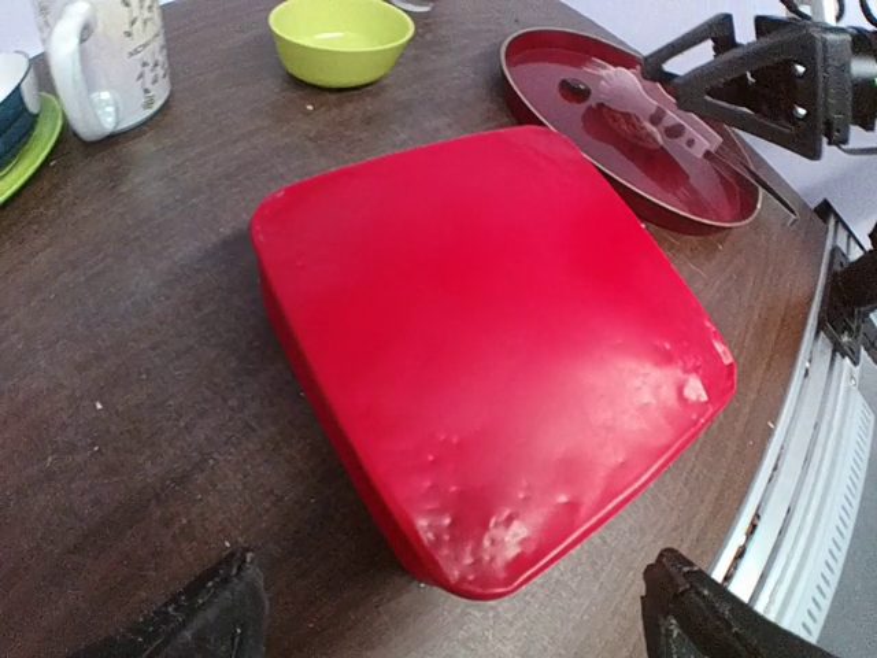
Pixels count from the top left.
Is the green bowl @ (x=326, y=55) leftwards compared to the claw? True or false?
true
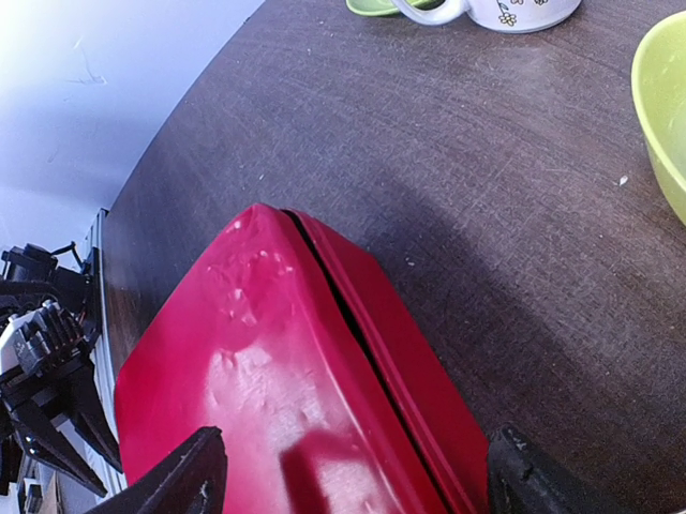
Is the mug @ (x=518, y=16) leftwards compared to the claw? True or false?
false
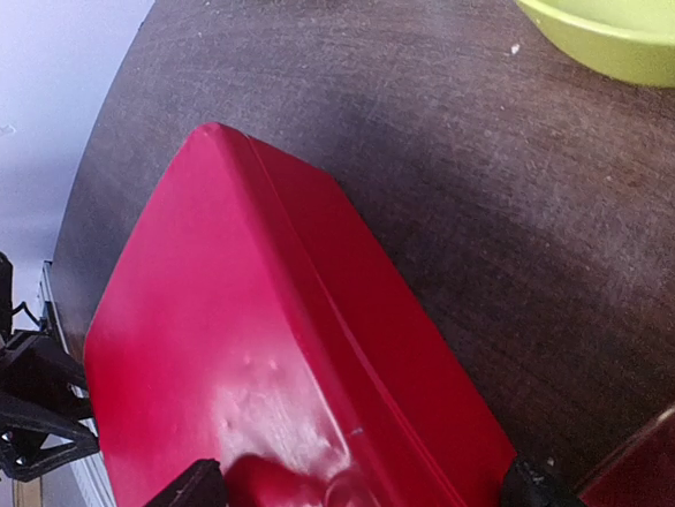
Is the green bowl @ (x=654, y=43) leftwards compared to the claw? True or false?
false
